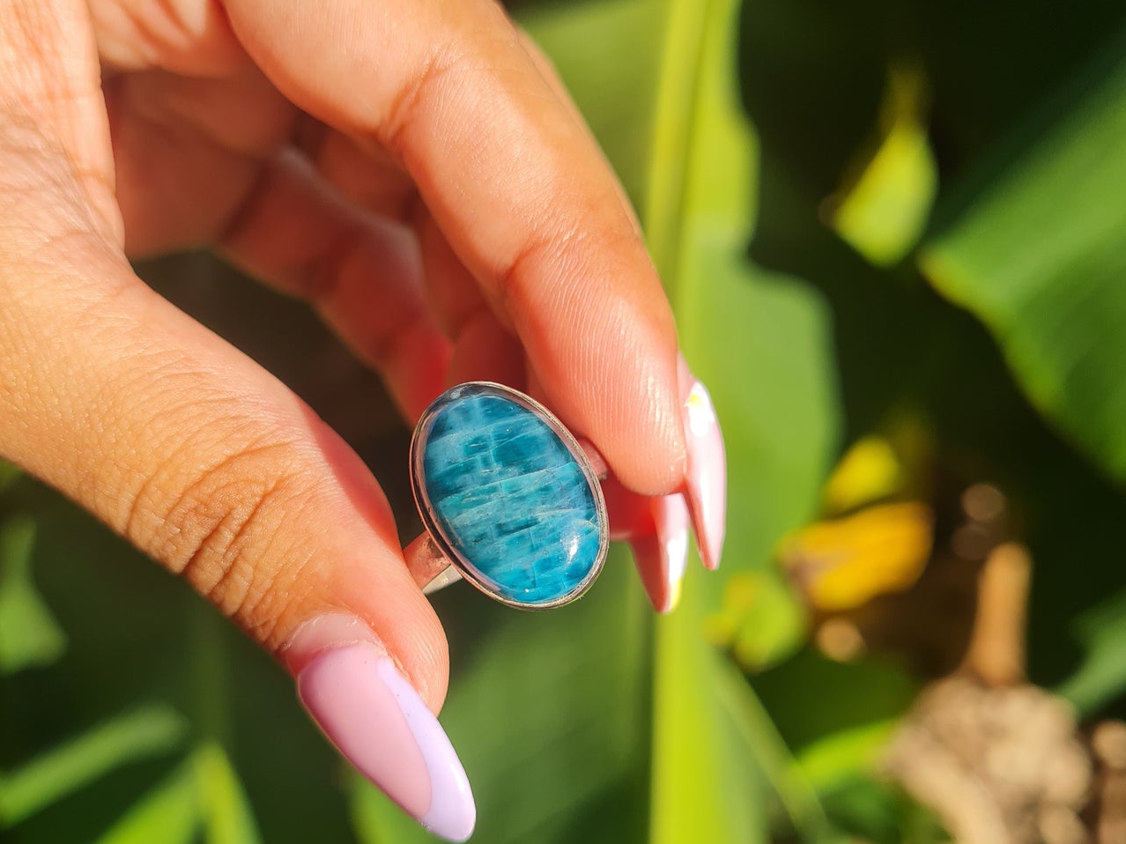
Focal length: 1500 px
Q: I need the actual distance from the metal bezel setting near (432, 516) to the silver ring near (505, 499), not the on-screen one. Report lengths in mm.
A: 7
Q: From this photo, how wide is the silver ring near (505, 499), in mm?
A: 19
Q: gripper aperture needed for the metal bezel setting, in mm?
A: 16
